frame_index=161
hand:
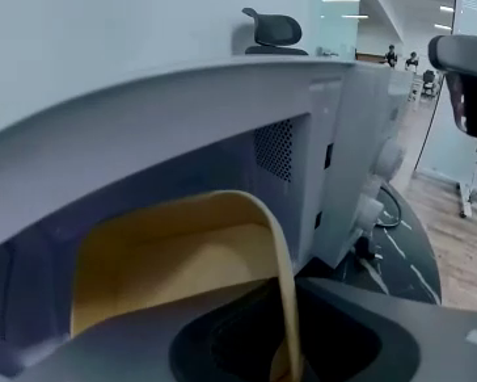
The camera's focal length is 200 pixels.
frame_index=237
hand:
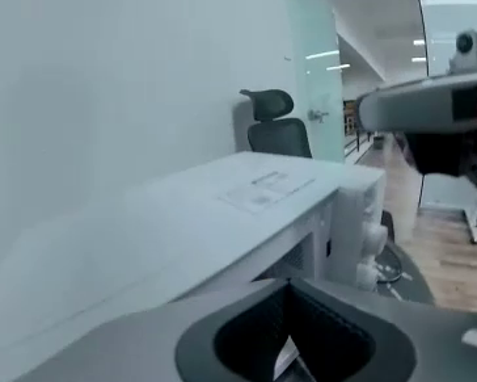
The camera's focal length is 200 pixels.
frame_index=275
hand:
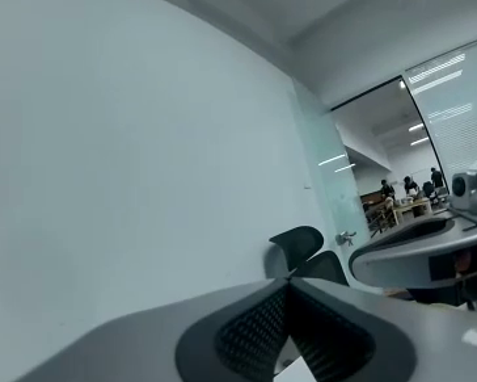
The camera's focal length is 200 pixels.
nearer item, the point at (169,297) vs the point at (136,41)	The point at (169,297).
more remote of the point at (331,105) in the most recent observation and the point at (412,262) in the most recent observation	The point at (331,105) in the most recent observation.
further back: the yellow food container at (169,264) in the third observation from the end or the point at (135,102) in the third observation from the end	The yellow food container at (169,264) in the third observation from the end.
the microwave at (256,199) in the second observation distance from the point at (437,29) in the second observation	238.1cm.
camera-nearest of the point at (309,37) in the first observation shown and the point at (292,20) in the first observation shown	The point at (292,20) in the first observation shown.
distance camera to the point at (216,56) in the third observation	105.4cm.
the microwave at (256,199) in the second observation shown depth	19.2cm.
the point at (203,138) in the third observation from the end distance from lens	8.4cm.
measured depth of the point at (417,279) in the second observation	28.1cm.
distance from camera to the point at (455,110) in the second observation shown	6.4cm.
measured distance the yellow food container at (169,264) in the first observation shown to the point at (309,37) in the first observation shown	145.3cm.
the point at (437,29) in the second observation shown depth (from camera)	88.5cm.
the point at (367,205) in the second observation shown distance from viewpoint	17.6cm.
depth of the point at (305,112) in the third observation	162.8cm.
